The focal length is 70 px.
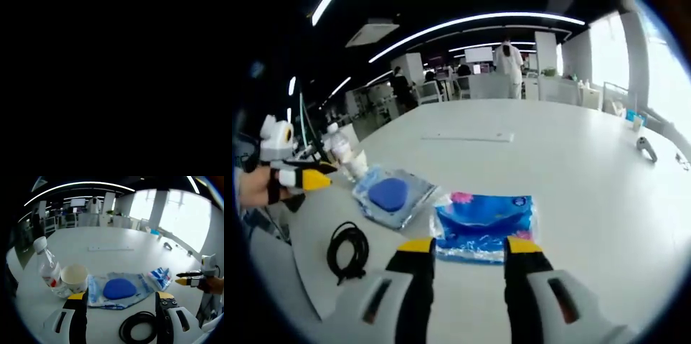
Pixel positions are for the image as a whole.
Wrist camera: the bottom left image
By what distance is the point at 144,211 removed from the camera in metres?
2.70

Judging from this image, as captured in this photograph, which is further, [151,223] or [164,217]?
[164,217]

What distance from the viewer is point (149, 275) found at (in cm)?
30.9

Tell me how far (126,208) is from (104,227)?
4057 millimetres

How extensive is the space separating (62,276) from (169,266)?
54.7 cm

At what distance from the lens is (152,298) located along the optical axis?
221 mm

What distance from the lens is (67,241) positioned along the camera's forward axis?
1.421 ft

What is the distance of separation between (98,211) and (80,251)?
233.1cm

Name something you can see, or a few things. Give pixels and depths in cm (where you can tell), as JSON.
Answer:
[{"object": "clear water bottle", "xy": [45, 268]}, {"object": "black cable coil", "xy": [138, 333]}, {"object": "blue tissue pack", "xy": [160, 277]}, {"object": "white paper cup", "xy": [74, 278], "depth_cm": 15.0}, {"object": "long white strip", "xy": [110, 248], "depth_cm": 43.9}]

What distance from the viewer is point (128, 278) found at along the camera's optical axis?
267 mm

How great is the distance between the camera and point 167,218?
1.86 metres

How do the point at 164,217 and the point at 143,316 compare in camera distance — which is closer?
the point at 143,316

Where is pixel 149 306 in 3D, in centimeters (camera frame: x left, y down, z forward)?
(-10.3, 14.5, 19.6)

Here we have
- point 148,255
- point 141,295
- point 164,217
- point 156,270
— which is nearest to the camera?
point 141,295

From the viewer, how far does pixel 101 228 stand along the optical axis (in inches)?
31.87

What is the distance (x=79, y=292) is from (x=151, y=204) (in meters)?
3.63

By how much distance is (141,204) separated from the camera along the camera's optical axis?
2724 mm

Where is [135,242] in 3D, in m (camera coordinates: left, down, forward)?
(-0.136, -0.156, 0.596)
